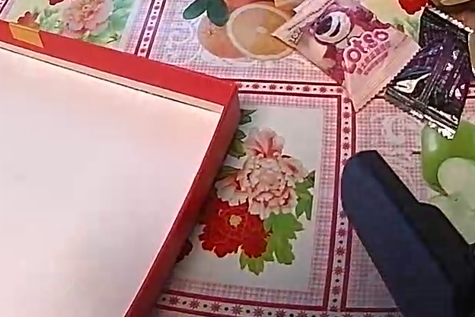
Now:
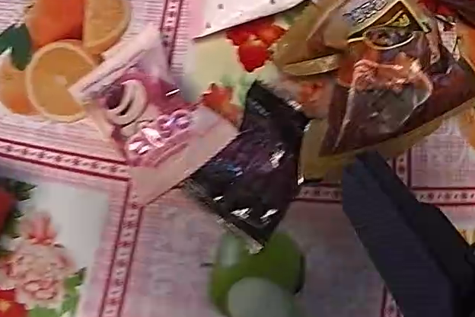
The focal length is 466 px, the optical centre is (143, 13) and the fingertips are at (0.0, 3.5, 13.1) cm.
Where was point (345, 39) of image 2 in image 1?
out of view
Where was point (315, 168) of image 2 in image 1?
out of view
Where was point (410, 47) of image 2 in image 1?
out of view
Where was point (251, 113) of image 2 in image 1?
[428, 31]
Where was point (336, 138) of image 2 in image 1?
out of view
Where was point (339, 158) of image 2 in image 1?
out of view
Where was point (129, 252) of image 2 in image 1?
[350, 152]
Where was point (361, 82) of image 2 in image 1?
out of view
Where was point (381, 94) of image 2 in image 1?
out of view
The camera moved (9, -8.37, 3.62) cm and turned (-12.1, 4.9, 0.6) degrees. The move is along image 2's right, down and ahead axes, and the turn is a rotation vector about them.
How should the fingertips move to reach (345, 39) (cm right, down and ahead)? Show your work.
In image 1: out of view, so can't triangulate
Depth by eye: about 18.7 cm
Right of the camera: about 8.7 cm
Down from the camera: about 1.1 cm
From the fingertips = (right, down, depth) - fingertips = (8.7, 1.1, 18.7) - (0.0, 3.5, 13.1) = (8.7, -2.4, 5.6) cm
Between the fingers? no
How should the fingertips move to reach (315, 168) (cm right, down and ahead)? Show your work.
In image 1: out of view, so can't triangulate
Depth by eye: about 17.9 cm
Right of the camera: about 7.2 cm
Down from the camera: about 6.5 cm
From the fingertips = (right, down, depth) - fingertips = (7.2, 6.5, 17.9) - (0.0, 3.5, 13.1) = (7.2, 3.0, 4.8) cm
Between the fingers? no
